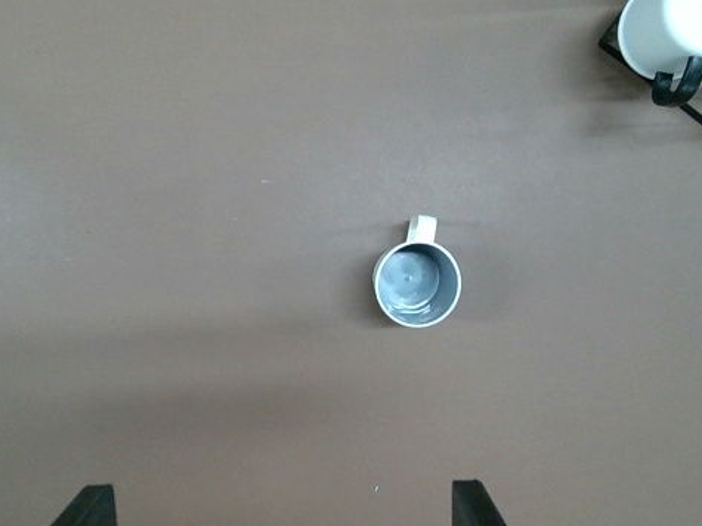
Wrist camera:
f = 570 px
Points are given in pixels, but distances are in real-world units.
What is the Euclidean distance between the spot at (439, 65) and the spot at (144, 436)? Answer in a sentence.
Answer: A straight line from the spot at (439, 65) to the spot at (144, 436) would be 0.53 meters long.
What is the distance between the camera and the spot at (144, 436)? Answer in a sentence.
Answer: From where the picture was taken, the spot at (144, 436) is about 0.64 meters away.
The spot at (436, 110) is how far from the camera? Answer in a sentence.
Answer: From the viewpoint of this photo, the spot at (436, 110) is 0.63 meters away.
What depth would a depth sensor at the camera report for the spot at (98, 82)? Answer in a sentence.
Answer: The z-distance from the camera to the spot at (98, 82) is 0.62 meters.
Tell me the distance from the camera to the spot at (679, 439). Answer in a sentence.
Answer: The estimated depth of the spot at (679, 439) from the camera is 0.65 meters.
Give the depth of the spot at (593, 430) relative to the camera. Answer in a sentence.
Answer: The distance from the camera to the spot at (593, 430) is 0.65 meters.
